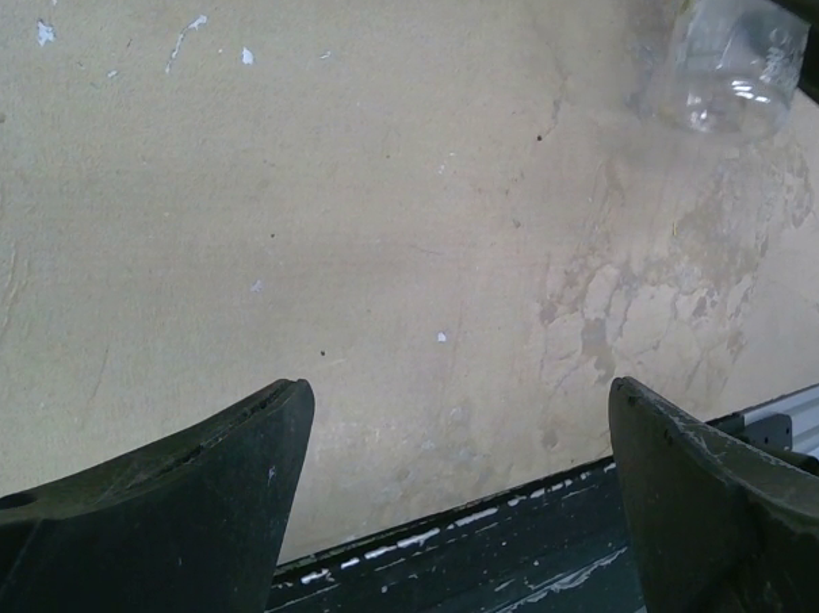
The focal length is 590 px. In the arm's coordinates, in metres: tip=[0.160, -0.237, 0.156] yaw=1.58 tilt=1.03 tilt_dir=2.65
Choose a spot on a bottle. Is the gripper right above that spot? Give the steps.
Bottle: at (724, 84)
Where the gripper would land: (267, 348)
Offset right in the picture ≈ 0.188 m
Offset up in the picture ≈ 0.132 m
Picture right, in the arm's axes = (cos(yaw), sin(yaw)) = (cos(1.58), sin(1.58)) = (-0.009, 1.000)
Picture up, in the arm's axes = (-sin(yaw), cos(yaw)) = (-1.000, -0.009)
Move = offset right · picture right + offset up · picture up = 0.188 · (-0.009, 1.000) + 0.132 · (-1.000, -0.009) = (-0.134, 0.187) m
New position = tip + move = (0.160, -0.237) + (-0.134, 0.187) = (0.026, -0.050) m
Distance to move = √((-0.134)² + 0.187²) = 0.230 m
Lined up (within 0.02 m)? 0.230 ≥ 0.02, so no
